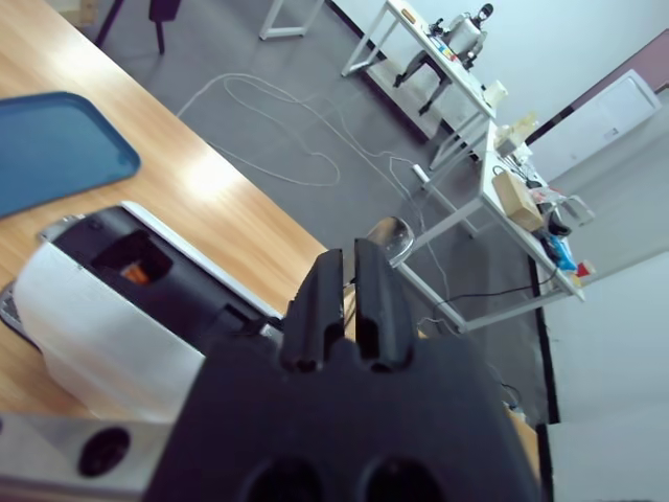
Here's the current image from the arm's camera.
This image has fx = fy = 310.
**From where the camera stands, is the machine at (115, 304) or pixel (188, 201) closer?**
the machine at (115, 304)

**From where the camera stands, is pixel (638, 22) or pixel (303, 209) closer?**
pixel (303, 209)

**From where the camera stands, is pixel (316, 254) or pixel (501, 375) closer?**
pixel (316, 254)

**depth of pixel (555, 486)
Measure in m. No need to be exact.**
about 1.9m

**Given 0.8m, is pixel (338, 234) nearer the camera than that?**
no

